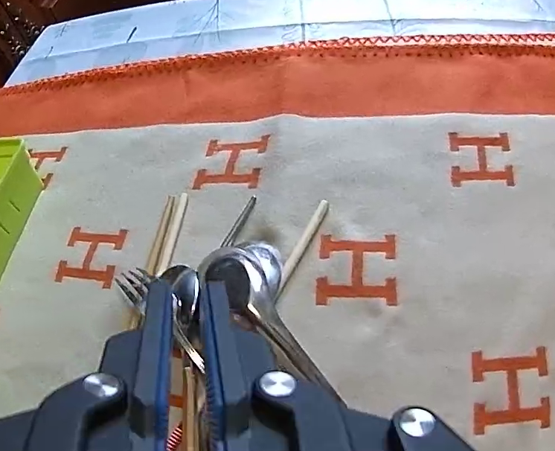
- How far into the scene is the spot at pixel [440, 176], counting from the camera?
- It's 0.282 m away.
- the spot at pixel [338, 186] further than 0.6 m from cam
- nope
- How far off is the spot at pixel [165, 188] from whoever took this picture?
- The camera is 0.311 m from the spot at pixel [165, 188].
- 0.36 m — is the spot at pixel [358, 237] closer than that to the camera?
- yep
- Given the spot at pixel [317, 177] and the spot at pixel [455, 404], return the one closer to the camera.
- It looks like the spot at pixel [455, 404] is nearer.
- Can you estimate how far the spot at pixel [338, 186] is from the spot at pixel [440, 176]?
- approx 0.068 m
